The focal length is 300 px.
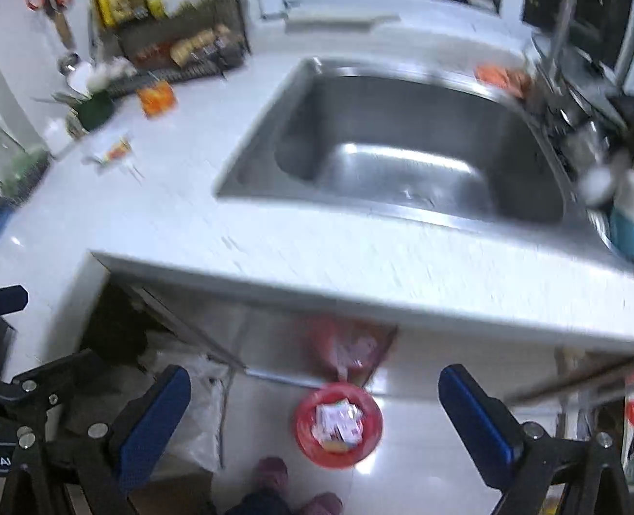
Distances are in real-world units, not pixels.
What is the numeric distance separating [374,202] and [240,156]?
0.157m

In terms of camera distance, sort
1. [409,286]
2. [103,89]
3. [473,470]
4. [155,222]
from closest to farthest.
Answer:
[409,286] → [155,222] → [103,89] → [473,470]

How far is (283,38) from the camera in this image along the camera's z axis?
0.480 m

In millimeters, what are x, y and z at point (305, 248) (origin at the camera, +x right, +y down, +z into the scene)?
(-9, -7, 231)

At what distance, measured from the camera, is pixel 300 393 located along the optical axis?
0.806 m

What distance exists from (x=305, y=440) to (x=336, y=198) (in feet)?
2.050

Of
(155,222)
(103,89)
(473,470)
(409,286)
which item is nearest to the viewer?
(409,286)

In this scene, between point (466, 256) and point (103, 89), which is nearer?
point (466, 256)

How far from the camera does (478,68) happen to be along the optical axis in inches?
16.70

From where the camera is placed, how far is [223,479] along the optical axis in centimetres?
66.5

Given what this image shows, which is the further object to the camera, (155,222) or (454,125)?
(454,125)

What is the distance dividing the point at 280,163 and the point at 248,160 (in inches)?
1.89

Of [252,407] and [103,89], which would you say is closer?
[103,89]

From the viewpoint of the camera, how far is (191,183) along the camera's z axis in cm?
29.0

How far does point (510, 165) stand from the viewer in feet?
1.332

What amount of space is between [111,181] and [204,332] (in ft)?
1.094

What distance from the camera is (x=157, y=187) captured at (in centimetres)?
29.5

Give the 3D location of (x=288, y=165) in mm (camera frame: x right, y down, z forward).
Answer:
(-37, -121, 371)

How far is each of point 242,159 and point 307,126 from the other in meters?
0.182

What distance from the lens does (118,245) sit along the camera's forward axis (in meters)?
0.254

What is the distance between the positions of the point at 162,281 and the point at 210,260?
0.246 ft

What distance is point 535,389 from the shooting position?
512 mm

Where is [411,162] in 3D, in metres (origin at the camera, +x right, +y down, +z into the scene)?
(0.185, -0.189, 0.539)
